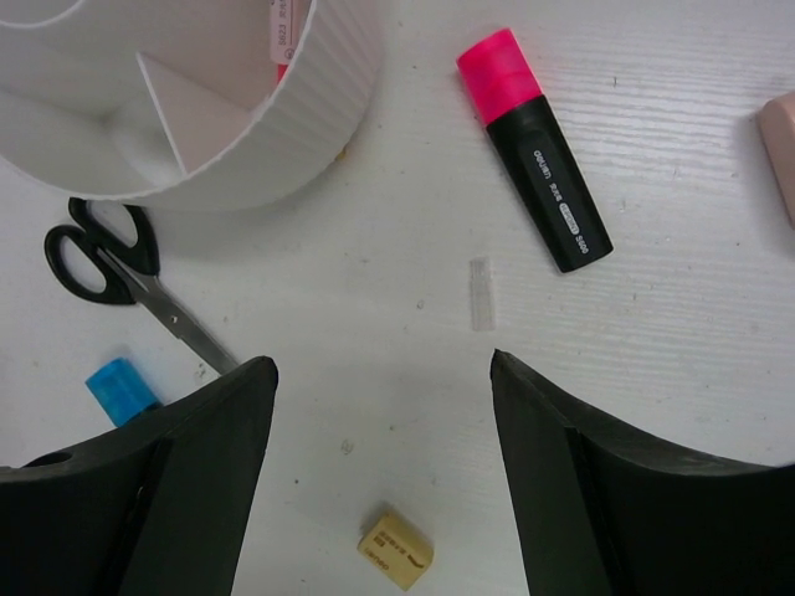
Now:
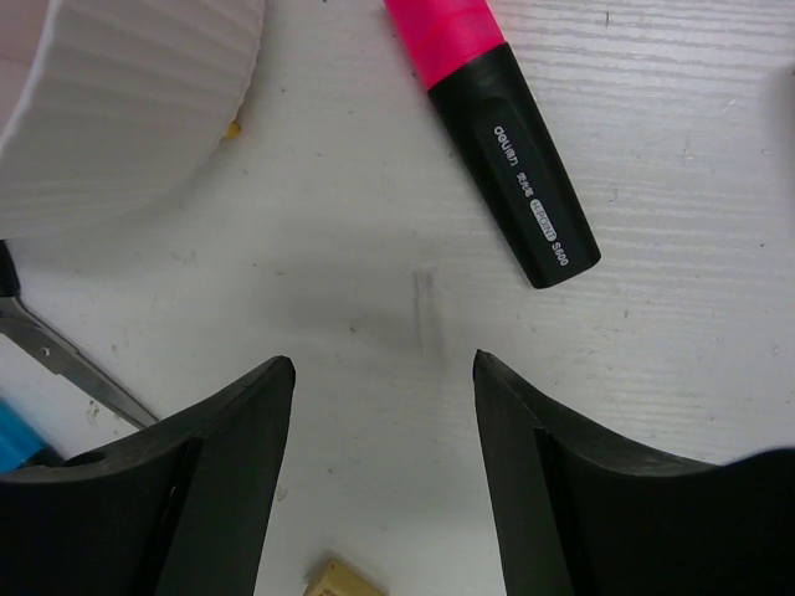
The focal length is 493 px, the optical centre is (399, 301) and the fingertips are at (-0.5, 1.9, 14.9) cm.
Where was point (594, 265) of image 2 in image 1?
[607, 254]
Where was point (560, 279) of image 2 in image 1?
[582, 264]
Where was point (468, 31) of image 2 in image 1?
[517, 87]
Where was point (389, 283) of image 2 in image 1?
[450, 270]
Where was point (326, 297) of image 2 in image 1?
[398, 281]
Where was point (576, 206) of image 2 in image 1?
[593, 208]
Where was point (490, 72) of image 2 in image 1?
[531, 113]
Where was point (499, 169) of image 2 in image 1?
[537, 181]
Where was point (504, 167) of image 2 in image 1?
[541, 179]
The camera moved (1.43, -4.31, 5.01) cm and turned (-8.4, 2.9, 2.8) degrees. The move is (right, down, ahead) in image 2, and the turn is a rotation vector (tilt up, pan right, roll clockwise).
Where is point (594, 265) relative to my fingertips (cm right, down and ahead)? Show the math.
Same point in image 1: (607, 254)
Lens distortion: small
Corrected for the turn = (607, 254) rotated by (8.4, -2.9, -2.8) degrees = (579, 172)
Disparity in y = 172 - 265 = -93 px
Pixels from centre = 172 - 301 = -129 px
Depth = (focal length · move down - pixels from centre · move ahead) / disparity = (493 · (-4.31) - (-129) · 5.01) / (-93) = (-2124.83 - (-646.29)) / (-93) = -1478.54 / (-93) = 15.9 cm
Right of the camera = (x - centre x) · depth / focal length = (594 - 399) · 15.9 / 493 = 6.3 cm
Down from the camera = (y - centre y) · depth / focal length = (265 - 301) · 15.9 / 493 = -1.2 cm
From the fingertips = (right, down, depth) - fingertips = (6.3, -1.2, 15.9) - (-0.5, 1.9, 14.9) = (6.8, -3.1, 1.0) cm
Between the fingers? no
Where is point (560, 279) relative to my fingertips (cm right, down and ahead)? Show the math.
Same point in image 1: (582, 264)
Lens distortion: small
Corrected for the turn = (582, 264) rotated by (8.4, -2.9, -2.8) degrees = (554, 183)
Disparity in y = 183 - 279 = -96 px
Pixels from centre = 183 - 301 = -118 px
Depth = (focal length · move down - pixels from centre · move ahead) / disparity = (493 · (-4.31) - (-118) · 5.01) / (-96) = (-2124.83 - (-591.18)) / (-96) = -1533.65 / (-96) = 16.0 cm
Right of the camera = (x - centre x) · depth / focal length = (560 - 399) · 16.0 / 493 = 5.2 cm
Down from the camera = (y - centre y) · depth / focal length = (279 - 301) · 16.0 / 493 = -0.7 cm
From the fingertips = (right, down, depth) - fingertips = (5.2, -0.7, 16.0) - (-0.5, 1.9, 14.9) = (5.7, -2.6, 1.1) cm
Between the fingers? no
